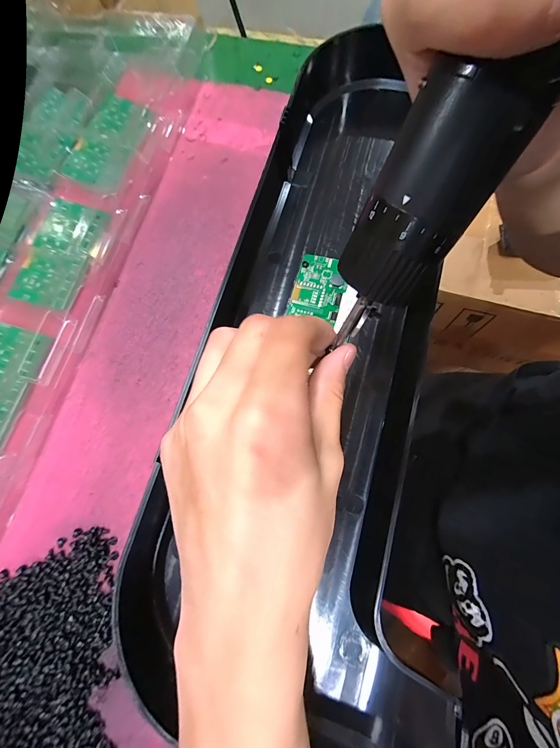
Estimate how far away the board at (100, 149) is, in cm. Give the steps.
Opposite edges: (131, 101), (84, 186)
Physical span ≈ 8.7 cm
Span in pixels = √((131 − 84)² + (186 − 101)²) = 97 px
Focal length ≈ 320 px
Depth = focal length × physical span ÷ span in pixels = 320 × 8.7 ÷ 97 = 28.7 cm
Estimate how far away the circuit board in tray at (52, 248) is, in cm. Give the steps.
Opposite edges: (84, 205), (35, 305)
Physical span ≈ 9.1 cm
Span in pixels = √((84 − 35)² + (305 − 205)²) = 111 px
Depth = focal length × physical span ÷ span in pixels = 320 × 9.1 ÷ 111 = 26.2 cm
